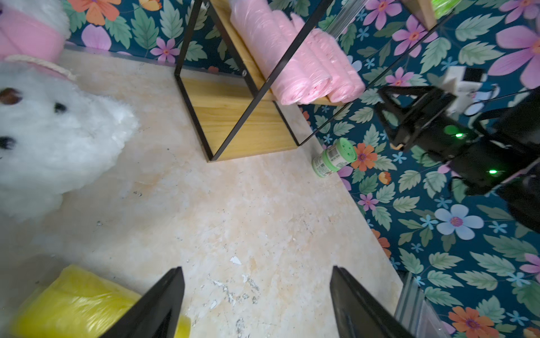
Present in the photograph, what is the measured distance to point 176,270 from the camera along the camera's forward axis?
93mm

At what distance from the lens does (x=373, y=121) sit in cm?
60.8

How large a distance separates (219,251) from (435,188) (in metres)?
0.612

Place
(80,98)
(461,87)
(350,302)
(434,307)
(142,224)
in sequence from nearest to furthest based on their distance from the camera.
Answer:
(350,302) → (80,98) → (142,224) → (461,87) → (434,307)

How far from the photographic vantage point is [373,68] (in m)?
0.585

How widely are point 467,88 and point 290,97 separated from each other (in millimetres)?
282

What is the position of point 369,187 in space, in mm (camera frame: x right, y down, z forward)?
(374, 56, 650)

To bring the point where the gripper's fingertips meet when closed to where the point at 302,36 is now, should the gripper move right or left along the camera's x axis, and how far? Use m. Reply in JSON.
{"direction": "right", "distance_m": 0.042}

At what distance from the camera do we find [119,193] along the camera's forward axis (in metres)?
0.262

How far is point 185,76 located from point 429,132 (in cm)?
46.8

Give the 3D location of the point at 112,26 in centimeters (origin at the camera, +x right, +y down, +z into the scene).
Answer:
(-27.7, -25.1, 35.1)

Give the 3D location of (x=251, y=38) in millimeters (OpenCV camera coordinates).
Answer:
(-12, -166, 255)

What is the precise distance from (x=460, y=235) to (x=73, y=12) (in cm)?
96.9

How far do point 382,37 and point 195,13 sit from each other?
53.8 centimetres

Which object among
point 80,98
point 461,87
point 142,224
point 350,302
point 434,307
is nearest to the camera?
point 350,302

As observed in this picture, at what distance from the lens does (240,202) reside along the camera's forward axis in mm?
366

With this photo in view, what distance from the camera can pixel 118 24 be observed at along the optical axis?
0.354 m

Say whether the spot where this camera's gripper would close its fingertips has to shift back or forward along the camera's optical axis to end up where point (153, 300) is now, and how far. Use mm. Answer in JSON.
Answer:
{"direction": "back", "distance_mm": 22}

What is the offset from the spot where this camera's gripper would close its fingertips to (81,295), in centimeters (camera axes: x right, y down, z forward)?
(-16.5, 5.7, 7.8)

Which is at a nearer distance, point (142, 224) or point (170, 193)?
point (142, 224)

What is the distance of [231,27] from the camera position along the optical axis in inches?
11.01

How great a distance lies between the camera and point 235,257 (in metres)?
0.311

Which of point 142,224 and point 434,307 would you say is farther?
point 434,307

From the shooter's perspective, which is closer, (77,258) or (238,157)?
(77,258)

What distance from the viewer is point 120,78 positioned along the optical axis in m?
0.344

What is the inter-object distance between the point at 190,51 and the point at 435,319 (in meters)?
0.979

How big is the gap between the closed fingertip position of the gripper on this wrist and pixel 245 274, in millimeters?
239
